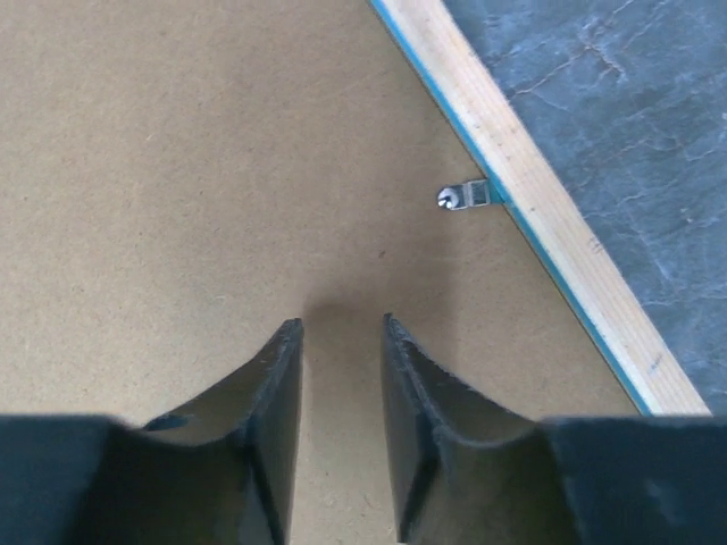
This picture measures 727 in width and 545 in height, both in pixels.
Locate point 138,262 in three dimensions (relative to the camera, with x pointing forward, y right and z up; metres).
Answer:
(0.169, -0.079, 0.003)

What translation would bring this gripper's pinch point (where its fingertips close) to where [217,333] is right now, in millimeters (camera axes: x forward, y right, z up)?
(20, -44, -4)

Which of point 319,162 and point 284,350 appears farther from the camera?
point 319,162

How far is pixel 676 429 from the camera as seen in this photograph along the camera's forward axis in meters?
0.03

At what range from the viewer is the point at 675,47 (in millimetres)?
157

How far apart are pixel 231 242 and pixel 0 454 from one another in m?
0.14

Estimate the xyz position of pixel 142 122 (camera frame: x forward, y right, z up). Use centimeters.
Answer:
(16.6, -7.6, 5.2)

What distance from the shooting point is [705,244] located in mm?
160

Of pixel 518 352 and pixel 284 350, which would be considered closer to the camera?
pixel 284 350

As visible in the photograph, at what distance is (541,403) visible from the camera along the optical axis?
0.17 m

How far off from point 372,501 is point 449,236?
0.10 metres

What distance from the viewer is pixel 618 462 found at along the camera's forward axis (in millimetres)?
33

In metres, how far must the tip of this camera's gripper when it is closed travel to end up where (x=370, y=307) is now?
0.02

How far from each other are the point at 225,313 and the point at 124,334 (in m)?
0.04

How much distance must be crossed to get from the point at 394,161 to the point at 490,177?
3.1 cm

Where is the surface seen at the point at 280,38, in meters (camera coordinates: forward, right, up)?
(0.162, -0.028, 0.078)

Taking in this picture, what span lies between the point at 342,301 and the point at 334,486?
0.07 m

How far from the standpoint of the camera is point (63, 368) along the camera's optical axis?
17.2 cm

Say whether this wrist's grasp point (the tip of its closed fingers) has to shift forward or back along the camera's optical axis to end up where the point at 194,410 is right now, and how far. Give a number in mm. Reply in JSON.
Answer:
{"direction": "back", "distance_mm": 71}

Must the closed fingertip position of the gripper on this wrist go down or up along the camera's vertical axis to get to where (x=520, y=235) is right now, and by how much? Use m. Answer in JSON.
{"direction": "up", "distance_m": 0.029}

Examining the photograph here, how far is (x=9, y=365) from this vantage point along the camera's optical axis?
0.17 metres

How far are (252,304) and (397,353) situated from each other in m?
0.07

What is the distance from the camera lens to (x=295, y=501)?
0.561ft

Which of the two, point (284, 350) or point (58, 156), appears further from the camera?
point (58, 156)

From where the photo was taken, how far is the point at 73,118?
0.548ft
